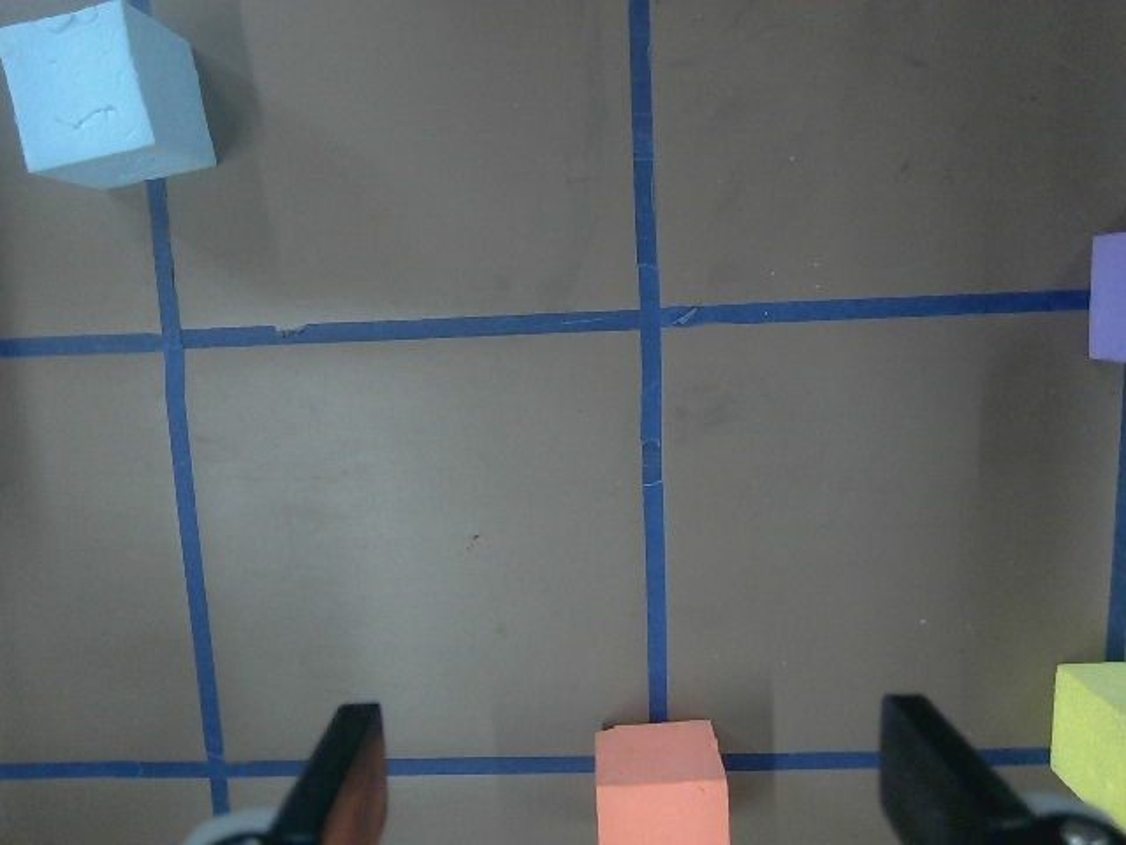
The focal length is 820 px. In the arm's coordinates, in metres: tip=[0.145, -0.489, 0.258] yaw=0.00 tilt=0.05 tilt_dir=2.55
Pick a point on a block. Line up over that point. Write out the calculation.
Block: pixel (102, 83)
Spot straight below the gripper: (614, 493)
Offset right in the picture ≈ -0.214 m
Offset up in the picture ≈ 0.192 m
Picture right, in the arm's axes = (cos(yaw), sin(yaw)) = (cos(0.00), sin(0.00)) = (1.000, 0.000)
Picture up, in the arm's axes = (-sin(yaw), cos(yaw)) = (0.000, 1.000)
Move = offset right * picture right + offset up * picture up = -0.214 * (1.000, 0.000) + 0.192 * (0.000, 1.000) = (-0.214, 0.192) m
New position = tip + move = (0.145, -0.489) + (-0.214, 0.192) = (-0.069, -0.297) m
Distance to move = sqrt((-0.214)^2 + 0.192^2) = 0.288 m
Lined up already (within 0.02 m)? 0.288 >= 0.02, so no
